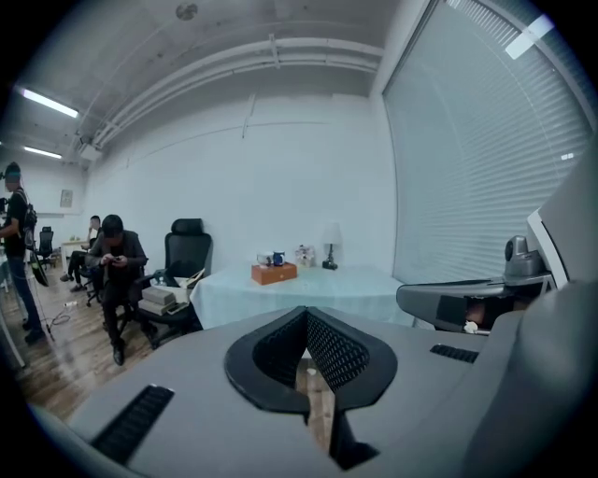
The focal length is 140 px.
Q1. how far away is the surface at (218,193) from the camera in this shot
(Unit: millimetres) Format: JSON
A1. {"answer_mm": 1240}

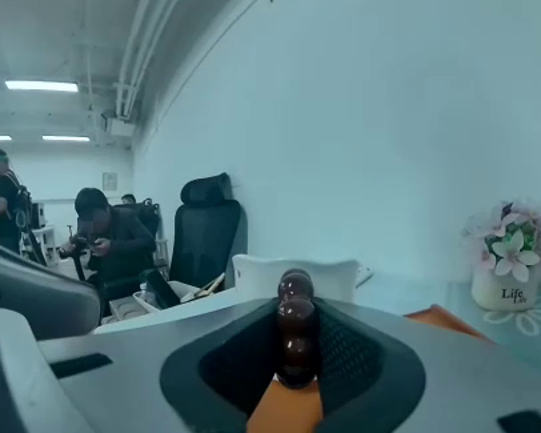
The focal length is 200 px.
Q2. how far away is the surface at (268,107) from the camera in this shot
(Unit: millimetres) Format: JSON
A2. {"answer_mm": 759}

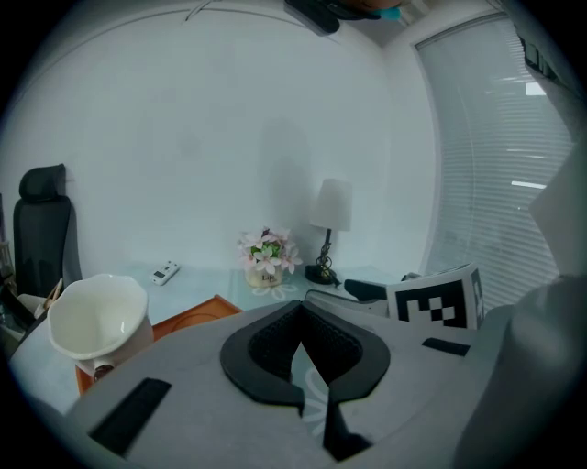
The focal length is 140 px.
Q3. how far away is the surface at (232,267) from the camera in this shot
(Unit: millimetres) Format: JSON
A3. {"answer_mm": 483}

